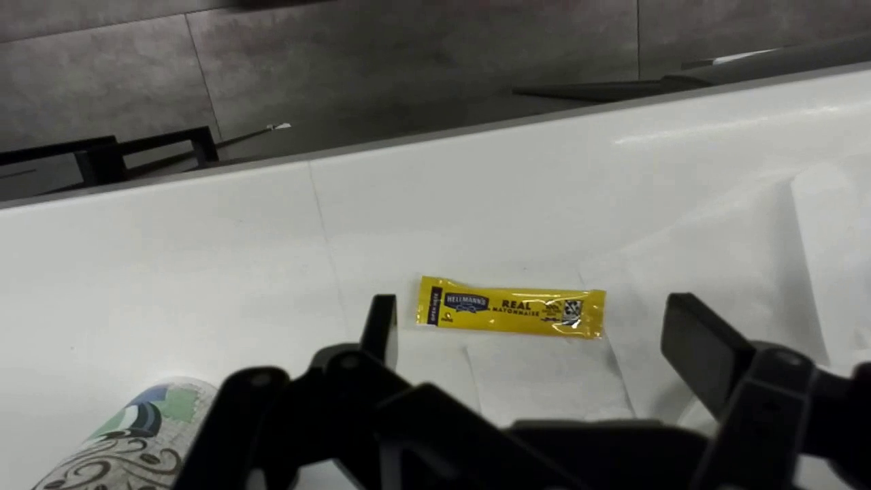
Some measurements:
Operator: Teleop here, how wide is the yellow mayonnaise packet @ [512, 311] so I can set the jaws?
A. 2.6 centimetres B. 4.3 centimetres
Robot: A
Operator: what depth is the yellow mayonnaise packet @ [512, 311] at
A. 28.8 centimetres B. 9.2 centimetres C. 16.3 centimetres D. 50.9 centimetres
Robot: A
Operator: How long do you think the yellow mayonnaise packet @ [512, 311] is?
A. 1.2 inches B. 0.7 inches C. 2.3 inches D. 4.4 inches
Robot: D
